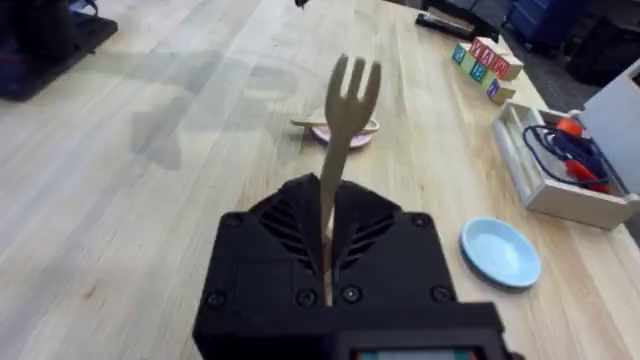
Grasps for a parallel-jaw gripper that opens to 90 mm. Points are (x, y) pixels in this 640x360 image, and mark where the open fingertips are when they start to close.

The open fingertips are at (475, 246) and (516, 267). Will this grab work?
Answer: No

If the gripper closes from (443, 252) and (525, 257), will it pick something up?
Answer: No

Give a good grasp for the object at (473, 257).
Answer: [[459, 223], [537, 287]]

